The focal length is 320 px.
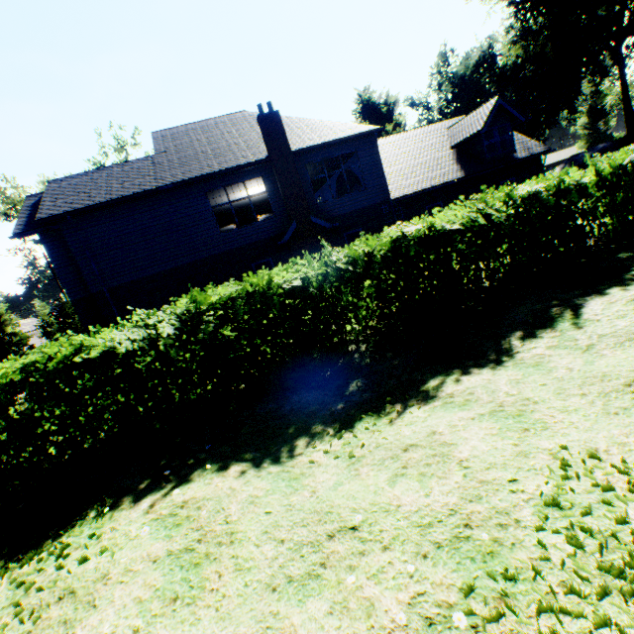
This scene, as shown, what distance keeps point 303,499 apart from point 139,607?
178 centimetres

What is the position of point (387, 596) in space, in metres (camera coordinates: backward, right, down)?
(-2.50, 0.56, 2.20)

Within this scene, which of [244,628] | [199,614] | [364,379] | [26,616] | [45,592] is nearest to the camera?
[244,628]

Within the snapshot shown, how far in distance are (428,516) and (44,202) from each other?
18485mm

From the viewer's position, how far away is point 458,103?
55.2m

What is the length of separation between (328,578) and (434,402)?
2.85 m

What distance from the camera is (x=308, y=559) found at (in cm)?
300

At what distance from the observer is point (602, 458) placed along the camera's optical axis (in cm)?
302

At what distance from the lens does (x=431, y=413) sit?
4543 mm

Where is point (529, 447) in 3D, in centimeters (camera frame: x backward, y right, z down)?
(-337, 226, 139)

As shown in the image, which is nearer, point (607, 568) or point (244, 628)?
point (607, 568)

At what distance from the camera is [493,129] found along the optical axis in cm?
1925

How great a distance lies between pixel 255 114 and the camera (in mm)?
18719

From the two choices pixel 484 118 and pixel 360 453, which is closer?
pixel 360 453

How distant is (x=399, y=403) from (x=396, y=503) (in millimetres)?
2002

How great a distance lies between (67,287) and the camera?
47.2 ft

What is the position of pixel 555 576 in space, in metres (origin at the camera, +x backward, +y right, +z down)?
(-2.25, 1.69, 1.84)

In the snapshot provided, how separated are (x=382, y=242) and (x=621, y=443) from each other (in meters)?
4.82

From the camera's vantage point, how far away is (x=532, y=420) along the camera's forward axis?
3.79 metres

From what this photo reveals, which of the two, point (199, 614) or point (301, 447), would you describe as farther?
point (301, 447)

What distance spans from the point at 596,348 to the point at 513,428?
240 centimetres

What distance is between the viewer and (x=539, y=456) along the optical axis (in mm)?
3217

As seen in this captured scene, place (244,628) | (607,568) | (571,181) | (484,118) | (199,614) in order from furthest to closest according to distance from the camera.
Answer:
(484,118) → (571,181) → (199,614) → (244,628) → (607,568)
